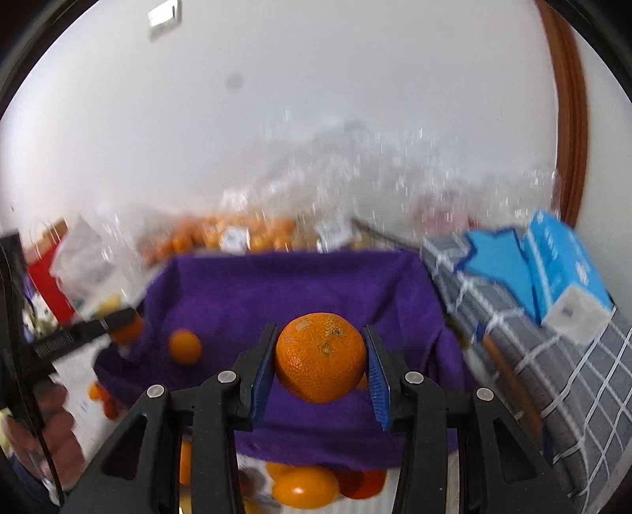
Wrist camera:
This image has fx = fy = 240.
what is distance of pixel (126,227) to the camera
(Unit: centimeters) 27.1 centimeters
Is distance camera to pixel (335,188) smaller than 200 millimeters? No
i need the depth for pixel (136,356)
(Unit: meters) 0.200 meters
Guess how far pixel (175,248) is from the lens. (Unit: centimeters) 37.9 centimeters
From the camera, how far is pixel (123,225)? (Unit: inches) 10.4 inches
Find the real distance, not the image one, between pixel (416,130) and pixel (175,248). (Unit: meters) 0.462 meters
